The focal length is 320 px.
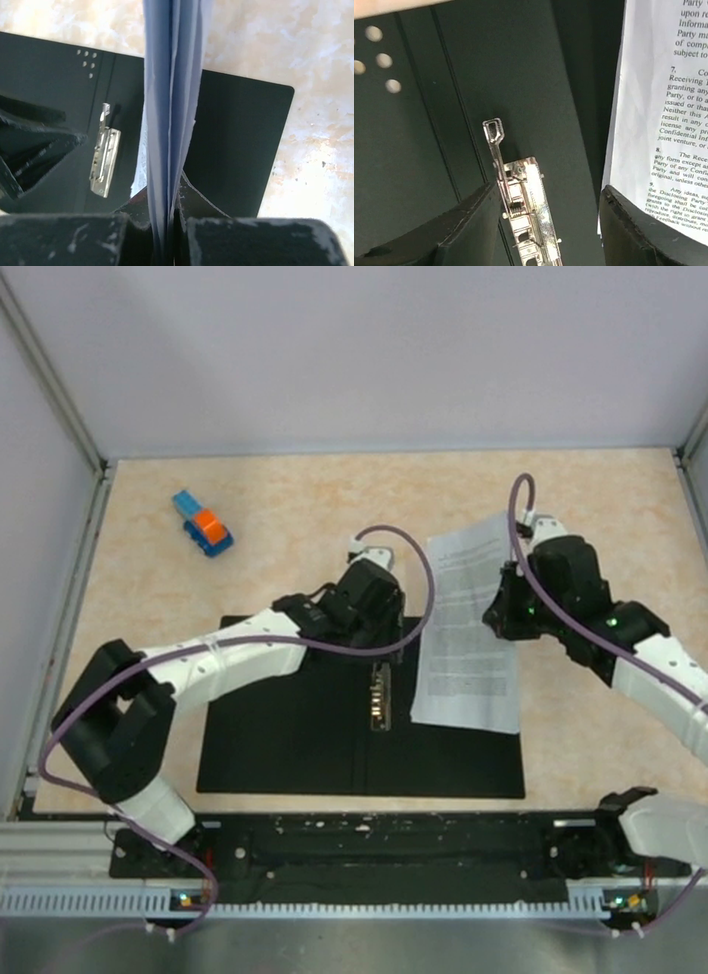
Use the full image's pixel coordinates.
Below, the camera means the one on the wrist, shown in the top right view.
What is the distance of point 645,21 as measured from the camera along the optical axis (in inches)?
8.19

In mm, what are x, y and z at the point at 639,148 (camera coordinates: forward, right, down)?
(222, 76, 11)

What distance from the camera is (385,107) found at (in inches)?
7.78

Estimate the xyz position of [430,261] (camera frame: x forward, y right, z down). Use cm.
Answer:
(6.6, -2.1, 2.7)

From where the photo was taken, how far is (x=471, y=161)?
0.213 metres

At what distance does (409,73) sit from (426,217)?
9.3 centimetres

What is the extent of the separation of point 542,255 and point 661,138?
0.394 ft

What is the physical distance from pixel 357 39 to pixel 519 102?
0.325 ft

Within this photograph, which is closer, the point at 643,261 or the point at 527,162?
the point at 643,261

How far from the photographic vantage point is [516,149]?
0.711 ft

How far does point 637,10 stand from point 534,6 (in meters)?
0.066

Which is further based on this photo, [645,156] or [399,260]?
[645,156]

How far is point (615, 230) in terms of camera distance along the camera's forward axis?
103 millimetres

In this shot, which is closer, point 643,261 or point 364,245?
point 643,261

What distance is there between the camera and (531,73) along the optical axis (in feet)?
0.688

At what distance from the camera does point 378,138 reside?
0.200 m

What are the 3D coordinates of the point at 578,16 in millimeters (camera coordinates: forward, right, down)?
(208, 30, -74)

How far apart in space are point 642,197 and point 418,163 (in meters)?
0.154

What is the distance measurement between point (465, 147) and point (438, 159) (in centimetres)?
1.9

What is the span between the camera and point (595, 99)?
220mm

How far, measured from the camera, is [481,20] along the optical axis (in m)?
0.199
